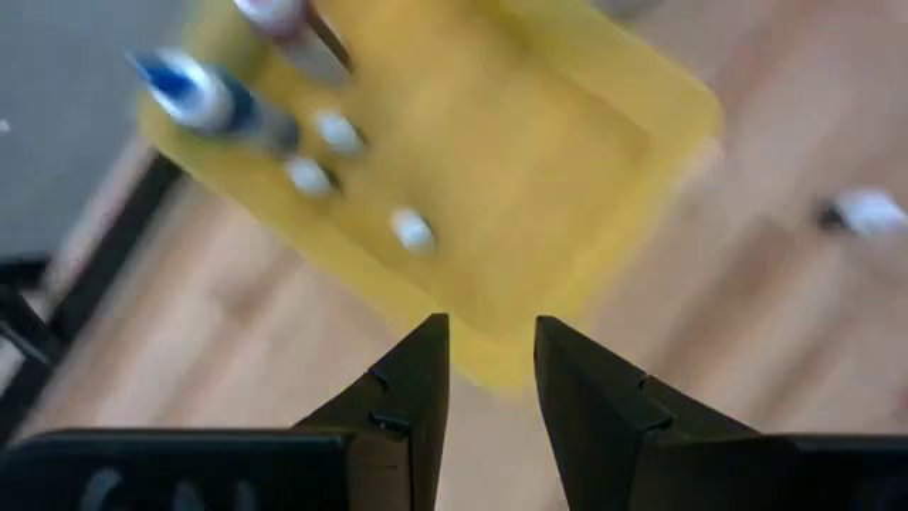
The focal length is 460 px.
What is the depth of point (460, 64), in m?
0.29
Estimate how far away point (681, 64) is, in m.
0.28
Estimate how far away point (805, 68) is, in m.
0.28
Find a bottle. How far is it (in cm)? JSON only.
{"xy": [209, 104], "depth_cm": 21.0}
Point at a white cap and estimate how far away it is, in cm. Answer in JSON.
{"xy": [407, 224], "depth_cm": 26.2}
